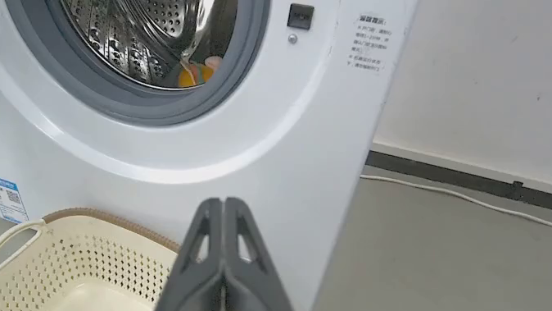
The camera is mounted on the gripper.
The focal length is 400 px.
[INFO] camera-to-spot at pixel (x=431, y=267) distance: 32.4 inches.
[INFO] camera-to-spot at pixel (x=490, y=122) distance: 37.3 inches.
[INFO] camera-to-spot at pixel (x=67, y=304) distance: 24.1 inches.
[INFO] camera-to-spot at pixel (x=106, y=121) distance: 21.1 inches.
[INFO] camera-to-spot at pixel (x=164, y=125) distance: 20.3 inches.
